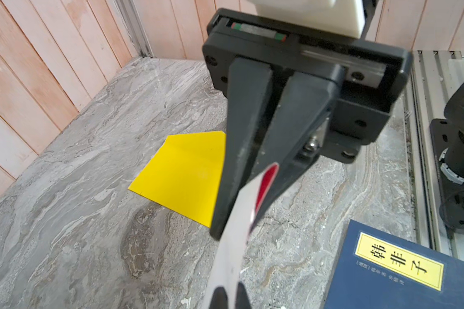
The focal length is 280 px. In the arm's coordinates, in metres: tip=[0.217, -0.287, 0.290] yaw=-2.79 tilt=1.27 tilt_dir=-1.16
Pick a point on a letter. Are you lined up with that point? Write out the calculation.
Letter: pixel (235, 250)
Spot straight below the gripper: below the image
Error right in the image ~ 0.004 m
Error up in the image ~ 0.012 m
Image right, in the arm's axes = (cos(yaw), sin(yaw)) = (cos(-2.79), sin(-2.79)) = (-0.939, -0.344)
Image up, in the arm's axes = (-sin(yaw), cos(yaw)) = (0.344, -0.939)
Move = error right * image right + error up * image up = 0.004 * (-0.939, -0.344) + 0.012 * (0.344, -0.939) = (0.000, -0.013) m
New position = tip + move = (0.217, -0.287) + (0.000, -0.013) = (0.217, -0.300) m
Length of the move = sqrt(0.000**2 + (-0.013)**2) = 0.013 m
Lined up (within 0.02 m)? 0.013 < 0.02, so yes
